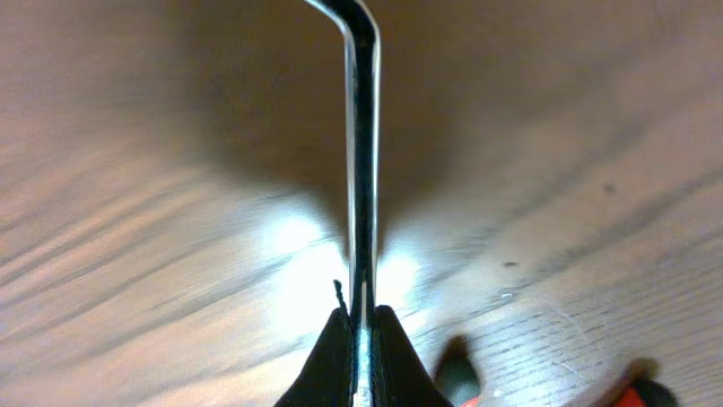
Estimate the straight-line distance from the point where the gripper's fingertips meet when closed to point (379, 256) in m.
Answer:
0.02

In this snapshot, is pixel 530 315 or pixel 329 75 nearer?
pixel 329 75

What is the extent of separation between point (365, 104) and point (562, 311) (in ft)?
0.29

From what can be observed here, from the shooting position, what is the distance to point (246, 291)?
0.365 ft

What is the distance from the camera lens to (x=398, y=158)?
9.2 centimetres

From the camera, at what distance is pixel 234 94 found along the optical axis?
0.279 ft

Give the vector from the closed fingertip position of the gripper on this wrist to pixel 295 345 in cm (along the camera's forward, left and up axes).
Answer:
(2.6, 2.1, -1.3)

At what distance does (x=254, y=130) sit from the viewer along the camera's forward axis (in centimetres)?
8.9

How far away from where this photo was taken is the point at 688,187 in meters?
0.10

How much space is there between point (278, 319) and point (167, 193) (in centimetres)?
5.1

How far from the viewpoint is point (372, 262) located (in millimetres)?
105

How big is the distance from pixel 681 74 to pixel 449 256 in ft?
0.23

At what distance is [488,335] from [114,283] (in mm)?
118

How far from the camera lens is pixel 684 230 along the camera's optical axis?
0.329 feet

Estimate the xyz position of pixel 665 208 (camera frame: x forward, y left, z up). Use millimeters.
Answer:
(98, -83, -2)

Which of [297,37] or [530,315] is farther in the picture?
[530,315]

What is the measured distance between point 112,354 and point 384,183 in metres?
0.11

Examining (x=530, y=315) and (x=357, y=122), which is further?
(x=530, y=315)

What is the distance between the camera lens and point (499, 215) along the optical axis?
0.10 meters

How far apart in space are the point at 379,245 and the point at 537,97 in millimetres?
54

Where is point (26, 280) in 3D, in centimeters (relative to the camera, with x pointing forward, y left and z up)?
(11.0, 10.1, -2.4)

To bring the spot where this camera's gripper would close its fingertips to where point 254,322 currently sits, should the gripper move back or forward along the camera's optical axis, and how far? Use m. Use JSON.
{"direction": "forward", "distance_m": 0.022}

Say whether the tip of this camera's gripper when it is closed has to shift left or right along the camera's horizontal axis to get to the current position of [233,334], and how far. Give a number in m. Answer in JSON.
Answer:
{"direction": "left", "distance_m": 0.041}

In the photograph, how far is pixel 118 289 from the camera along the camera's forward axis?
0.11 metres

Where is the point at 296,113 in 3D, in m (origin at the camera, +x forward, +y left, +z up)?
(0.087, 0.015, 0.021)
